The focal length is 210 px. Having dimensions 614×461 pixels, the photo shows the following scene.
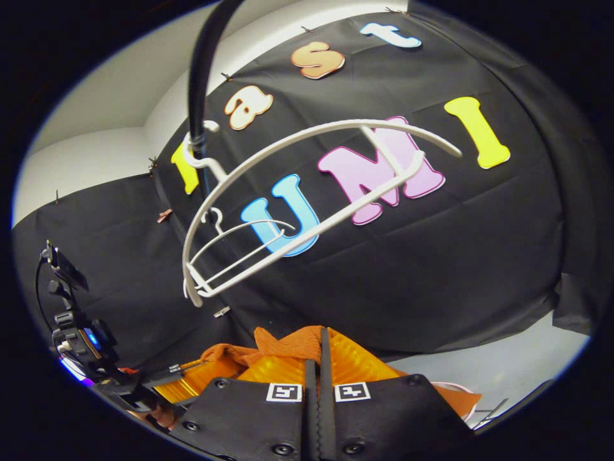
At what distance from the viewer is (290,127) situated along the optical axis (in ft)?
2.16

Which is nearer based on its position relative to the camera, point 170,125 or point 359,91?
point 359,91

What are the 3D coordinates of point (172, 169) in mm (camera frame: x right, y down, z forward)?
(-748, -382, 915)

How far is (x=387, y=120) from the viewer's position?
53.0 centimetres

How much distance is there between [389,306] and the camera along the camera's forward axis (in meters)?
0.69

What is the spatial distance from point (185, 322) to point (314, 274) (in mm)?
798

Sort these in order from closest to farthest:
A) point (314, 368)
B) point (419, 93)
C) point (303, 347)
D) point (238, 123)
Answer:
point (314, 368)
point (303, 347)
point (419, 93)
point (238, 123)

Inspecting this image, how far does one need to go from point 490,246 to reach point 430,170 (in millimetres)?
366

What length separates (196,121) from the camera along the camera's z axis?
0.471 ft

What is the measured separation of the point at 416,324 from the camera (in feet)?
2.23

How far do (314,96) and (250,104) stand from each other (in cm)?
28.5

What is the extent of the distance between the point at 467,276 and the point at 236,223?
3.114 feet

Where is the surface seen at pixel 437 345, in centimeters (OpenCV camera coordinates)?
(61.4, 62.0, 68.6)

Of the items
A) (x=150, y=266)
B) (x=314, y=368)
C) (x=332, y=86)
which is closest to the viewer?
(x=314, y=368)

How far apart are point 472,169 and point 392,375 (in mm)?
678

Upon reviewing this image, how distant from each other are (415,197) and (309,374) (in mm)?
617

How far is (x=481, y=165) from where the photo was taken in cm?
43.6

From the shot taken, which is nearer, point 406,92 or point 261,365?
point 261,365

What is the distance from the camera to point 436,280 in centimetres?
60.0

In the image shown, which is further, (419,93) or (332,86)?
(332,86)

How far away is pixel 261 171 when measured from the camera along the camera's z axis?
74.4 centimetres

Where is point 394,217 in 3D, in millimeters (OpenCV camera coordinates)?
(274, -48, 601)

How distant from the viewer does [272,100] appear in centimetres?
64.9
